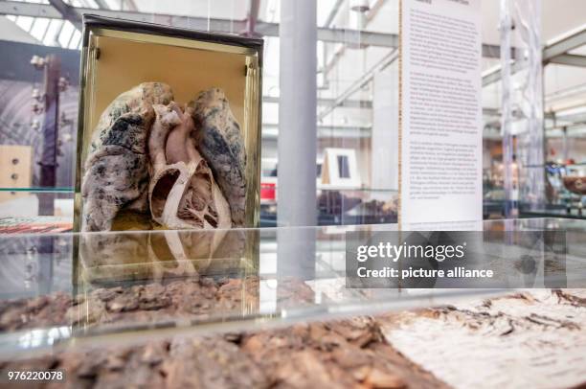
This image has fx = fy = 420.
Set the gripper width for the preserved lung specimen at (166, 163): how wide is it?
around 250 mm
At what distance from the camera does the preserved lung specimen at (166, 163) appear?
around 663 mm
